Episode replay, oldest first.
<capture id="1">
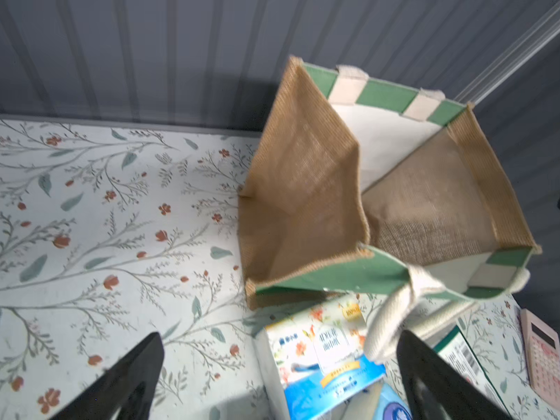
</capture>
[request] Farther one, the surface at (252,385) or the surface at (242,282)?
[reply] the surface at (242,282)
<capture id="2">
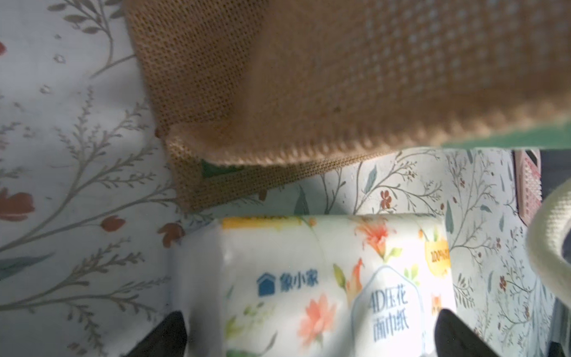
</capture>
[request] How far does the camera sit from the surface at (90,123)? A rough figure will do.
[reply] roughly 5 inches
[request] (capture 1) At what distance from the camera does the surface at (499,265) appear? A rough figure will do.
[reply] roughly 9 inches
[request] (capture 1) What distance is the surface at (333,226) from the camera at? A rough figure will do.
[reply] roughly 8 inches
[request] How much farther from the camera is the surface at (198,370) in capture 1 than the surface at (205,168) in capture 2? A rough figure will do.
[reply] 5 inches
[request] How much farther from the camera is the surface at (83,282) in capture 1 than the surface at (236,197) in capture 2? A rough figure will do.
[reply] 4 inches
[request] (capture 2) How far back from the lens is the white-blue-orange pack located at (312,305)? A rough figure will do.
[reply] roughly 4 inches
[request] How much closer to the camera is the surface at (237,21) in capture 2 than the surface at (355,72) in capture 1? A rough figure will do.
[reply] 4 inches
